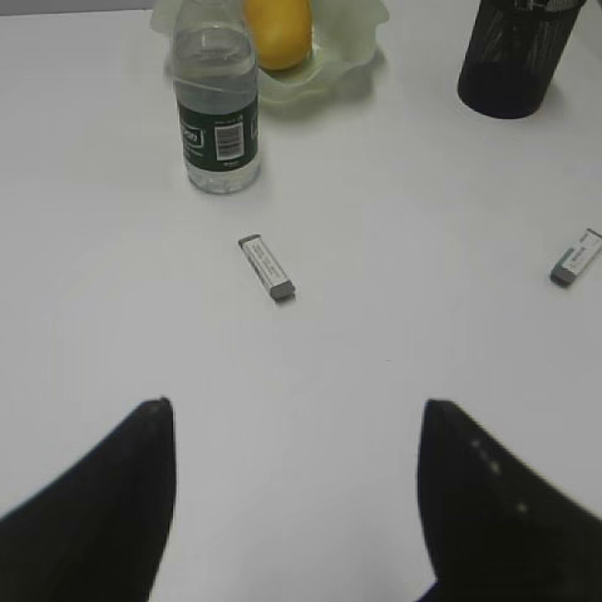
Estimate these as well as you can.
Which horizontal direction should the eraser at (581, 253) be moved so that it is in the centre of the image, not off to one side?
Left
To reach the bottle at (213, 57), which way would the eraser at (581, 253) need to slide across the image, right or left?
Left
Picture-wise, does getting the eraser at (581, 253) to the bottle at (213, 57) require moving it down or up?
Up
